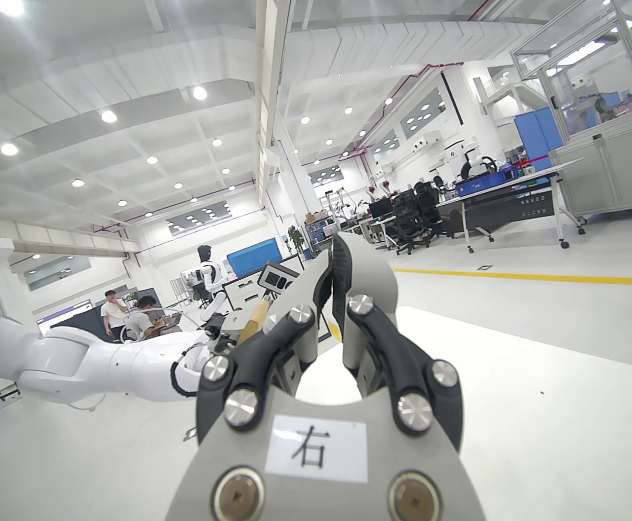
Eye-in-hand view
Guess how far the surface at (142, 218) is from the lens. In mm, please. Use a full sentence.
From the lens, the surface at (142, 218) is about 5669 mm away.
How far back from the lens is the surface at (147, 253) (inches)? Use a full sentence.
Seen from the camera, the surface at (147, 253) lies at a depth of 222.2 in.
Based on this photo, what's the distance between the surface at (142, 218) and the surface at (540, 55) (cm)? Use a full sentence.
The surface at (142, 218) and the surface at (540, 55) sit about 764.8 cm from each other.
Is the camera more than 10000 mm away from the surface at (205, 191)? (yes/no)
No
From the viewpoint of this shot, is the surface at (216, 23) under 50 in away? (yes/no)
No
